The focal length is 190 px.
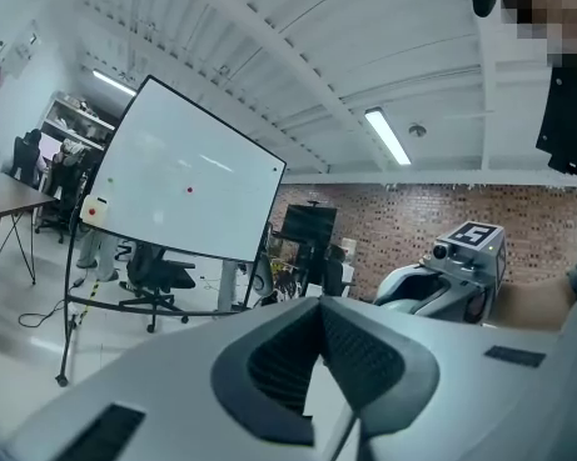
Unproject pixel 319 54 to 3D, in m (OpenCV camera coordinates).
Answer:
(0.328, -2.353, 1.847)

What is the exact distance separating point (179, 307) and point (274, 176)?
7.435ft

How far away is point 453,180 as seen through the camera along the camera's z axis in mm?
2875

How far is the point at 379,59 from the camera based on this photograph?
159.5cm

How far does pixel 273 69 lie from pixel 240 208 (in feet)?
7.989

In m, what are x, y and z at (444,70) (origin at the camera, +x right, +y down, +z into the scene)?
(1.884, -1.937, 1.299)

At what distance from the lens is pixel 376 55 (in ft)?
5.114

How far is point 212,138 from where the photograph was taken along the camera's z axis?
1466 millimetres

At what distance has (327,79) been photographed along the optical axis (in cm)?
226.7

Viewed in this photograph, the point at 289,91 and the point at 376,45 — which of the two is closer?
the point at 376,45

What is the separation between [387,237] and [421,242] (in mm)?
734

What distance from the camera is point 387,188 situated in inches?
156.25

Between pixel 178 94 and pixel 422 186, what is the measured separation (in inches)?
172.20

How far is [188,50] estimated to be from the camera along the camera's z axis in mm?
2300

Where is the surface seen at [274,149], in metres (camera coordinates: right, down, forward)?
(-0.477, -2.463, 5.469)

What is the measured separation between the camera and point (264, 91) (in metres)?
3.038

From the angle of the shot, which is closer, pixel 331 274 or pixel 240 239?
pixel 240 239

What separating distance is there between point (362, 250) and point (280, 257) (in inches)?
110.71

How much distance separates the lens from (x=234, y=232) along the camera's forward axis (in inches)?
70.91

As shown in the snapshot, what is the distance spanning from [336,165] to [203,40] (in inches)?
176.84

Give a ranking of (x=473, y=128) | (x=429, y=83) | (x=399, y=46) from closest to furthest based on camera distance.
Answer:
(x=399, y=46) → (x=429, y=83) → (x=473, y=128)

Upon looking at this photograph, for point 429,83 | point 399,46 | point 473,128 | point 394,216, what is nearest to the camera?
point 399,46

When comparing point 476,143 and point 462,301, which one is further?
point 476,143
